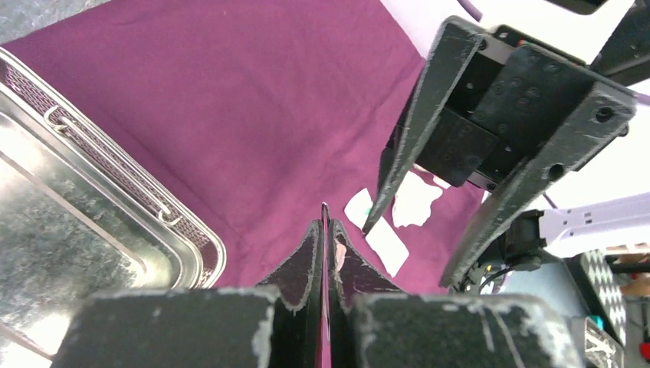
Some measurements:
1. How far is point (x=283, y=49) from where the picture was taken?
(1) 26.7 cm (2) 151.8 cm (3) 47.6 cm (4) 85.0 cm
(3) 47.6 cm
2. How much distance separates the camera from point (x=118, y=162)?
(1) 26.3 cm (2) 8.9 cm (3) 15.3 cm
(1) 26.3 cm
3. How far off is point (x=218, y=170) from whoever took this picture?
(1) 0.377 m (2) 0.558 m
(1) 0.377 m
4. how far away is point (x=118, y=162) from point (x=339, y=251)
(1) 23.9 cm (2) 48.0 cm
(1) 23.9 cm
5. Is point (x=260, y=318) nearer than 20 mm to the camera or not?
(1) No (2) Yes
(1) No
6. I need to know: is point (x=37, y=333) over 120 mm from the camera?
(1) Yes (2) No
(1) Yes
